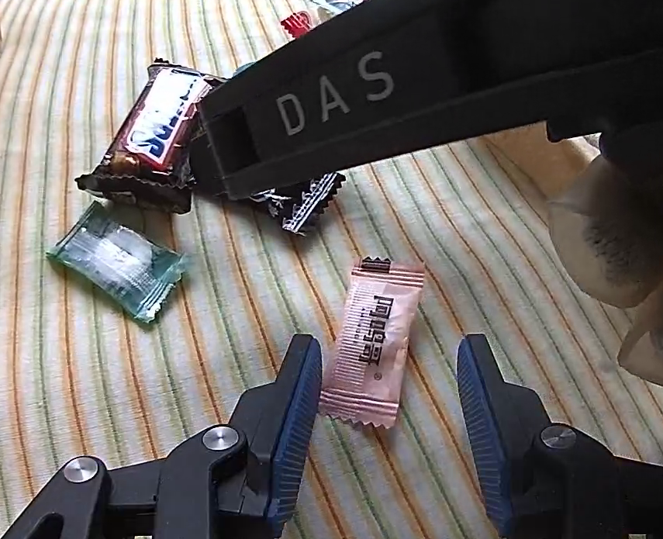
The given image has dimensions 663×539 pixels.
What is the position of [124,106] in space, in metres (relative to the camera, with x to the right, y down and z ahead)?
(-0.086, -0.064, 0.174)

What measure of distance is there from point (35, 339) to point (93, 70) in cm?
12.8

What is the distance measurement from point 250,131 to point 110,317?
8.7cm

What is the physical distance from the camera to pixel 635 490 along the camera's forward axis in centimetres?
6.2

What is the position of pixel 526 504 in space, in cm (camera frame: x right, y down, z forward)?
(3.0, 3.8, 6.5)

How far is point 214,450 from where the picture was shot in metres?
0.080

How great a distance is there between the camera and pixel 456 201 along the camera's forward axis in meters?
0.171

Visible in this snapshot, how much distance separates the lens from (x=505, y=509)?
0.066 metres

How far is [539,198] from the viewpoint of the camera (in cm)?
17.8

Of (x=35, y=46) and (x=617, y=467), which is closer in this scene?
(x=617, y=467)

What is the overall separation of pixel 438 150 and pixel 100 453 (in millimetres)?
162

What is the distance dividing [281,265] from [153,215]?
0.046m

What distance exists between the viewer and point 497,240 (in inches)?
6.40

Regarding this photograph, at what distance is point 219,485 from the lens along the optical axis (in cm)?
7.5

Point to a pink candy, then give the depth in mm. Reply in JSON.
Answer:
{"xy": [373, 344], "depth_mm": 132}

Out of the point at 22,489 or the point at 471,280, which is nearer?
the point at 22,489

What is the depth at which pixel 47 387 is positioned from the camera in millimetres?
113

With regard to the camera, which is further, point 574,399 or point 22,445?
point 574,399
